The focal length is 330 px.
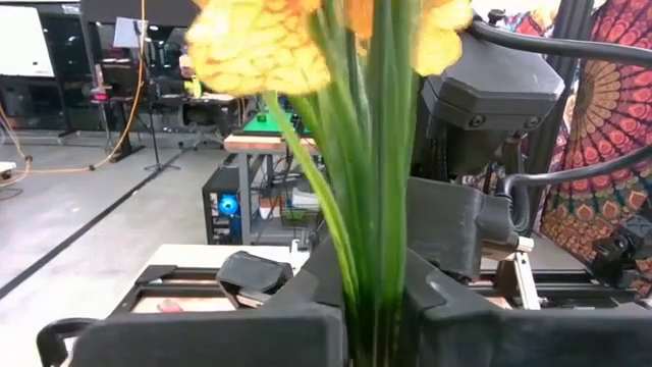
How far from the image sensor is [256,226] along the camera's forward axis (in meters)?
2.13

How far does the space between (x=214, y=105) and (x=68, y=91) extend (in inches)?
71.46

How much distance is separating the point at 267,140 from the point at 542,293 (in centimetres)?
154.5

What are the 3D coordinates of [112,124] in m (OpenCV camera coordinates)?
(-2.843, -0.811, 4.292)

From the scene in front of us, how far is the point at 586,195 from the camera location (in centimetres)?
224.3

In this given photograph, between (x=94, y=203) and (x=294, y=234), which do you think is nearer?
(x=294, y=234)

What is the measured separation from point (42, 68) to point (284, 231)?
4.16 m

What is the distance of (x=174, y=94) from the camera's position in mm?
4019

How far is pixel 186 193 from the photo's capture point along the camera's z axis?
3.24 meters

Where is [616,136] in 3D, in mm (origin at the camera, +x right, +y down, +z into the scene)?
(1833, -323, 2084)

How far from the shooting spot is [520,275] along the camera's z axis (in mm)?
625

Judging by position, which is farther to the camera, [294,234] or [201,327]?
[294,234]

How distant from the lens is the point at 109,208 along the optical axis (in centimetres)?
287.3

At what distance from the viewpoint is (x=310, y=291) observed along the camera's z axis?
0.213 feet

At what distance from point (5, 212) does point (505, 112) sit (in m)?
3.77

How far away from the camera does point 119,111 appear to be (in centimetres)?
412.1

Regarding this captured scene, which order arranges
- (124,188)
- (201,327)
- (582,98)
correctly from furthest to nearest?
(124,188), (582,98), (201,327)
